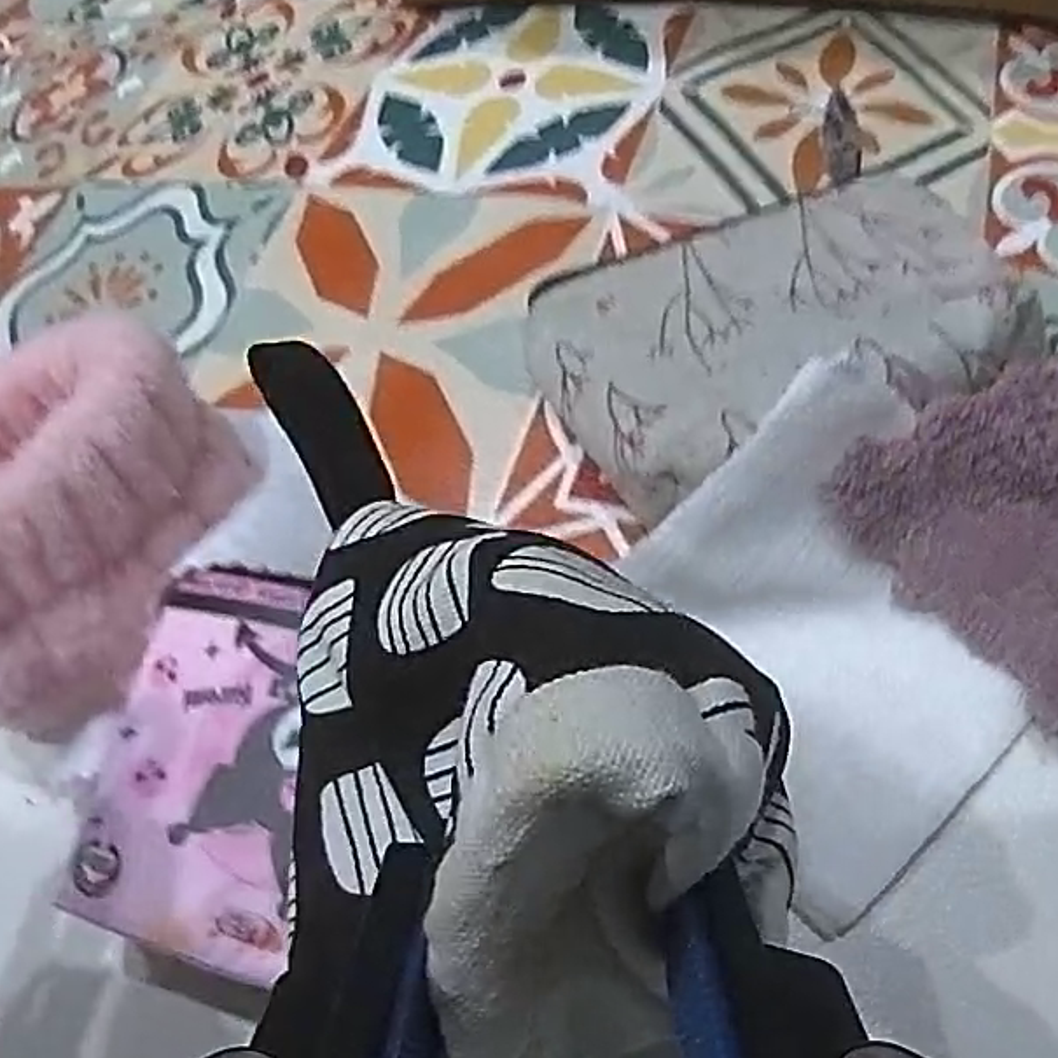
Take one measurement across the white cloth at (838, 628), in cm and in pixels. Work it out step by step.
Actual span: about 7.4 cm
Edge pixels: (744, 445), (940, 826)
Apparent span = sqrt((940 - 744)^2 + (826 - 445)^2) = 428 px
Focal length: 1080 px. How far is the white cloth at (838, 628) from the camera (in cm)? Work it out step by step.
Depth = focal length * actual span / apparent span = 1080 * 7.4 / 428 = 18.7 cm
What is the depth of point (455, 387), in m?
0.24
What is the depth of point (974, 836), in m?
0.17
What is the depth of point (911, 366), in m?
0.18
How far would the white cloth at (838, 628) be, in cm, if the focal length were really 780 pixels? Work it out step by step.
Depth = focal length * actual span / apparent span = 780 * 7.4 / 428 = 13.5 cm
